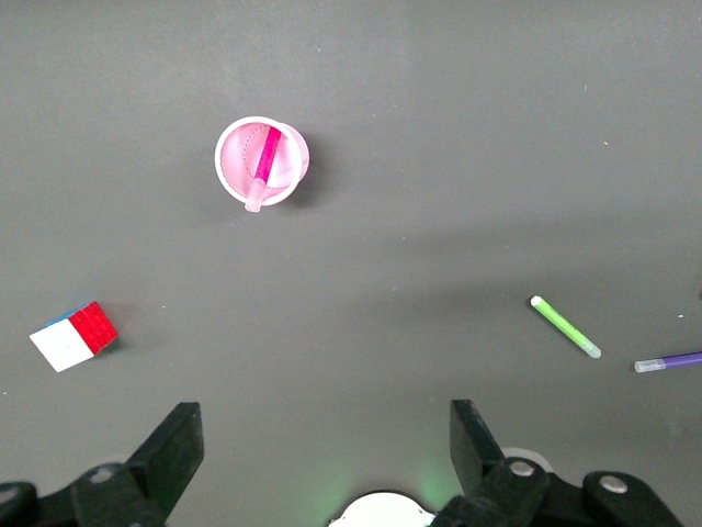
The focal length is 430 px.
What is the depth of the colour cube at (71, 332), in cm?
53.5
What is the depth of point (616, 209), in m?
0.541
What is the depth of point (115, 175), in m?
0.538
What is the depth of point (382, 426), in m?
0.651
